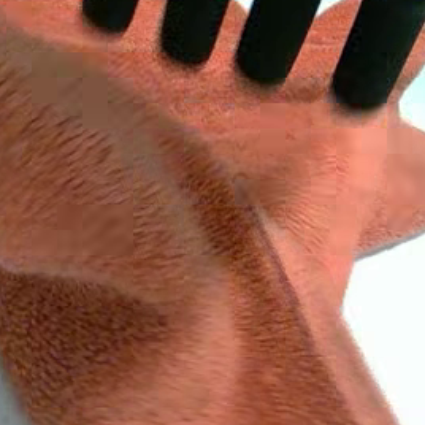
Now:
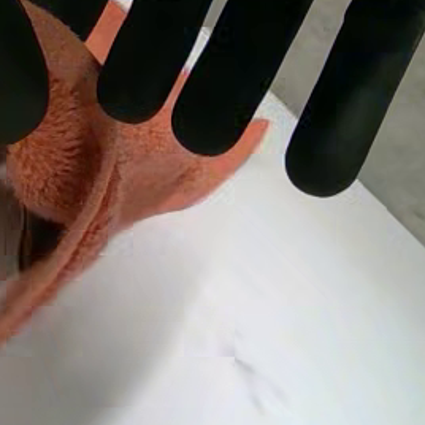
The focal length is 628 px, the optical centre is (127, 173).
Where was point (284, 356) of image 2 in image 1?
out of view
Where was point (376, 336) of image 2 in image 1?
out of view
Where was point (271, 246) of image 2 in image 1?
out of view
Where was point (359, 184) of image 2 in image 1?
out of view
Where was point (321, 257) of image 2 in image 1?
out of view
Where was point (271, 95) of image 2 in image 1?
out of view
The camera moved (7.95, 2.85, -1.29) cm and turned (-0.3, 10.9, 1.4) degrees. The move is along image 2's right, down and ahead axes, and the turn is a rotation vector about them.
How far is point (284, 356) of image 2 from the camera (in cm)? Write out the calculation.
Same point in image 1: out of view, so can't triangulate
Estimated depth ≈ 31.8 cm
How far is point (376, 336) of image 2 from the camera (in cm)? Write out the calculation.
Same point in image 1: out of view, so can't triangulate
Estimated depth ≈ 40.3 cm
